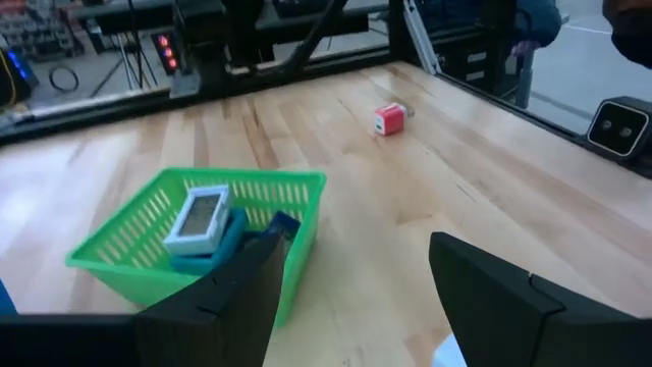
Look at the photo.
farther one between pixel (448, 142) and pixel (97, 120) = Pixel (97, 120).
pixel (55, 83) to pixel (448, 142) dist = 4656 millimeters.
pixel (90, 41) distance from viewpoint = 839 millimeters.
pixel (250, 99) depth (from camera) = 563 millimeters.
